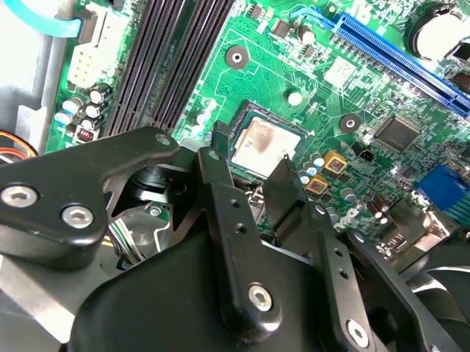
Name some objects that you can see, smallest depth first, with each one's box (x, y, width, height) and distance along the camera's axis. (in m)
1. blue cable: [4, 0, 78, 38]; 0.111 m
2. blue PCI slot: [291, 7, 179, 110]; 0.134 m
3. cylindrical capacitor: [297, 25, 19, 20]; 0.134 m
4. black square microchip: [251, 5, 11, 13]; 0.139 m
5. black square microchip: [274, 20, 17, 18]; 0.142 m
6. cylindrical capacitor: [89, 83, 23, 21]; 0.151 m
7. cylindrical capacitor: [84, 102, 24, 16]; 0.155 m
8. green motherboard: [98, 0, 372, 235]; 0.155 m
9. cylindrical capacitor: [62, 97, 21, 18]; 0.158 m
10. cylindrical capacitor: [81, 115, 23, 16]; 0.160 m
11. cylindrical capacitor: [54, 110, 19, 15]; 0.162 m
12. black RAM slot: [153, 0, 81, 131]; 0.164 m
13. black square microchip: [375, 118, 44, 35]; 0.171 m
14. silver CPU chip: [231, 117, 70, 60]; 0.172 m
15. cylindrical capacitor: [311, 152, 14, 15]; 0.174 m
16. cylindrical capacitor: [298, 170, 12, 15]; 0.181 m
17. cylindrical capacitor: [341, 188, 17, 15]; 0.188 m
18. cylindrical capacitor: [373, 194, 17, 19]; 0.191 m
19. cylindrical capacitor: [366, 202, 17, 17]; 0.195 m
20. cylindrical capacitor: [326, 207, 13, 17]; 0.201 m

